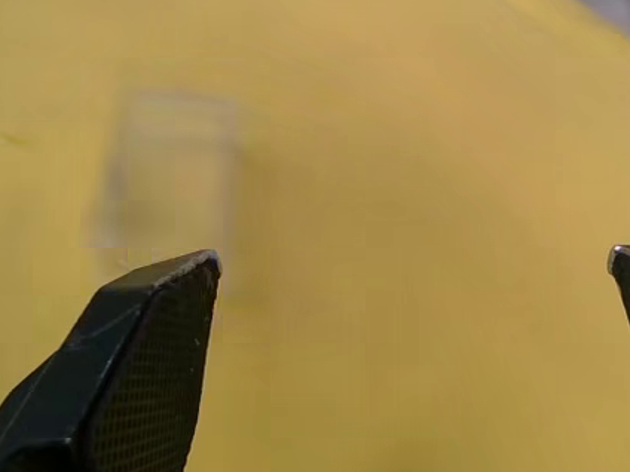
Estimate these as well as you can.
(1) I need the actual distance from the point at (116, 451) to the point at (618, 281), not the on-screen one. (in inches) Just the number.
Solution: 3.2
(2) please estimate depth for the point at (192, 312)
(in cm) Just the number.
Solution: 9.1
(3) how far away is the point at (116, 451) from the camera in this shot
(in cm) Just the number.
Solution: 6.5
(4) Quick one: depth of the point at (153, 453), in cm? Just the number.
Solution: 7.4
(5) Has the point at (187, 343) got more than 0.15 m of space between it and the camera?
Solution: no
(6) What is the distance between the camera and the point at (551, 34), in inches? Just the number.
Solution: 11.0
